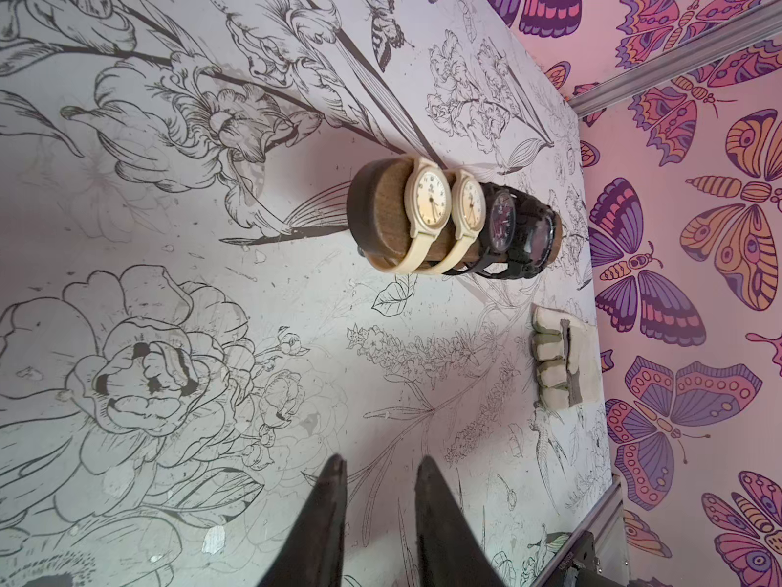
Question: Along the gripper's forward direction, how far do the fingertips have left to the black watch at (495, 237)? Report lengths in metres. Return JSON.
Answer: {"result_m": 0.154}

Question: Along the gripper's forward direction, how far do the fingertips have left to the cream watch at (466, 188)? Report lengths in metres. Return JSON.
Answer: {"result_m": 0.136}

Question: The black watch at (495, 237) — how much sideways and how much up or down to line up? Report lengths in metres. Return JSON. Positive means left and down.
Answer: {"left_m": -0.076, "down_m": -0.015}

Question: how much do we translate the arm in the plane at right angles to the fingers to target the cream watch at (466, 188)
Report lengths in metres. Return JSON. Count left and down as positive.
Answer: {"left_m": -0.049, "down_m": -0.049}

